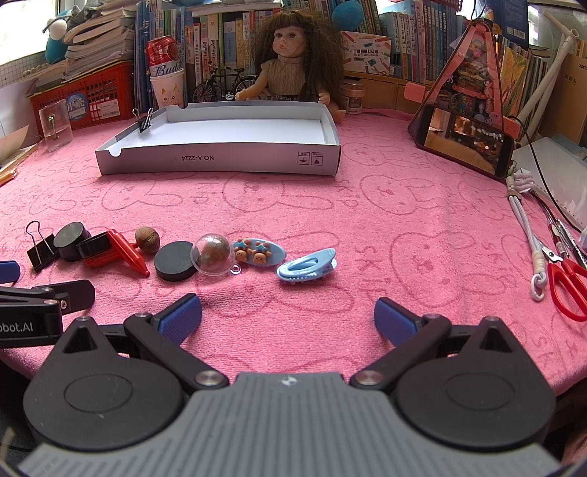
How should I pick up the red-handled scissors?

Grip them by the red handles and keep the blades closed and pointed away from people.

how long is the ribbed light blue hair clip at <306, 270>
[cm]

3.7

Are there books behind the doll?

Yes, a row of books stands behind the doll.

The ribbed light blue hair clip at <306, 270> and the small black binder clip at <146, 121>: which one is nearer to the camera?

ribbed light blue hair clip

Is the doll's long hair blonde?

No, the doll's long hair is brown.

